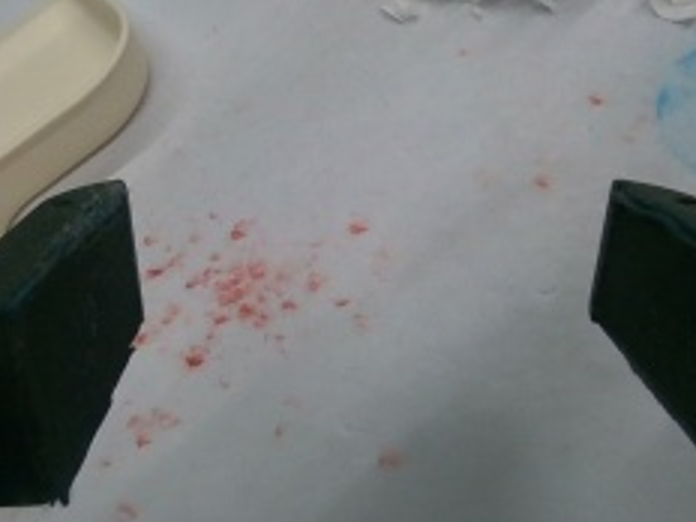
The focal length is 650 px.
Is the point at (148, 142) nearer to the camera than the point at (658, 220), or the other way round? Use a full sentence. When the point at (658, 220) and the point at (148, 142) are compared by distance to the camera, the closer is the point at (658, 220).
Is the point at (550, 136) nearer to the camera than the point at (103, 169), or the other way round? Use a full sentence. When the point at (103, 169) and the point at (550, 136) are compared by distance to the camera, the closer is the point at (550, 136).
Is the point at (412, 10) nearer to the camera than the point at (10, 367), or the other way round? Use a full sentence. When the point at (10, 367) and the point at (412, 10) are compared by distance to the camera, the closer is the point at (10, 367).
What distance separates the point at (232, 121) from the camera? Measure in cm. Use a full sentence. The point at (232, 121) has a depth from the camera of 19.7 cm.
How far do you reckon the point at (550, 136) is from the point at (10, 367)? Measure in cm. Use a full sentence. Measured point to point, the point at (550, 136) and the point at (10, 367) are 13.5 cm apart.
Work out how far the point at (658, 220) is from the point at (103, 169). Measure in cm. Use a full sentence. The direct distance between the point at (658, 220) and the point at (103, 169) works out to 16.4 cm.
